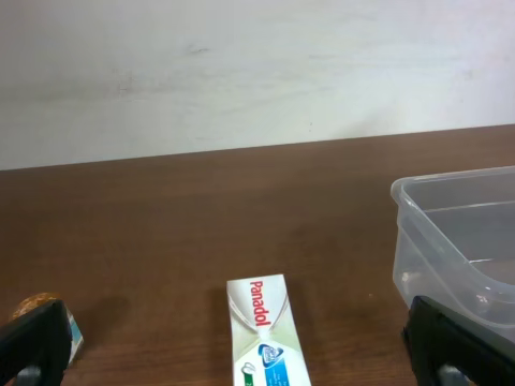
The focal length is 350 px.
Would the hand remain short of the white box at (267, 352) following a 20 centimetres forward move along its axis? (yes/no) No.
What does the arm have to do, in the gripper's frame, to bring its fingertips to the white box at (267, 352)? It's 0.019 metres right, 0.132 metres down and 0.097 metres forward.
